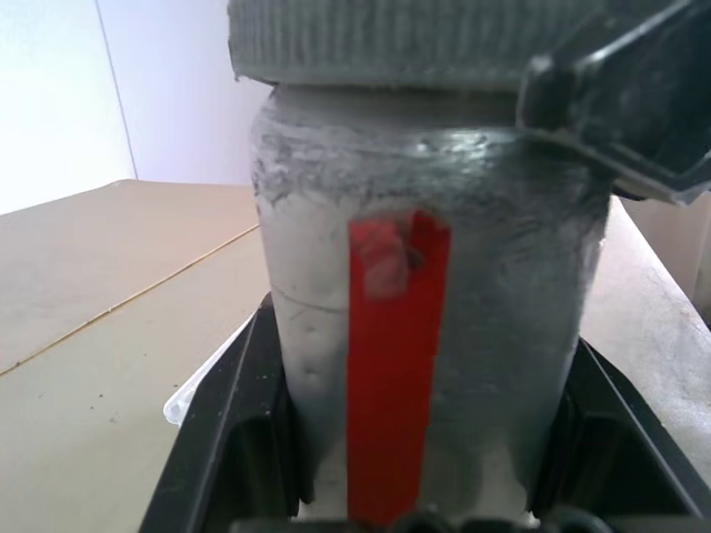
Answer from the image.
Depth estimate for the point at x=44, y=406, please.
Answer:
23.3 centimeters
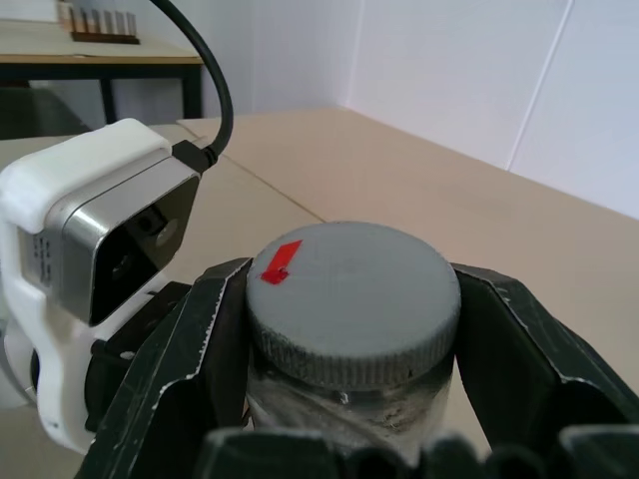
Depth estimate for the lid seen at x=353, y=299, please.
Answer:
8.1 centimeters
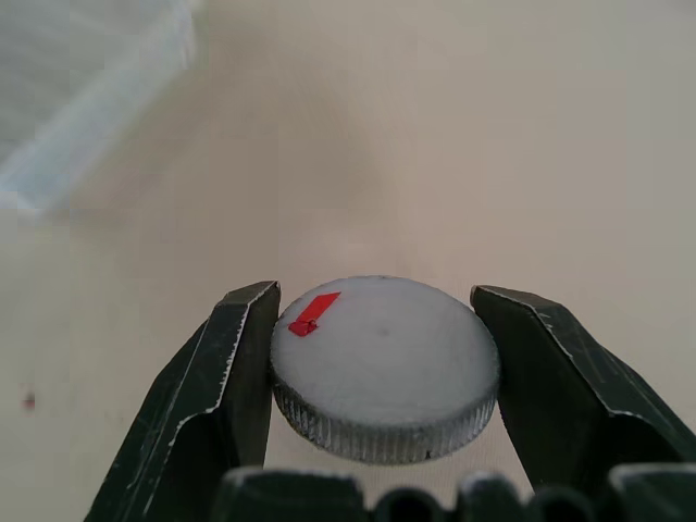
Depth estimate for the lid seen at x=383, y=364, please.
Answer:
7.8 centimeters
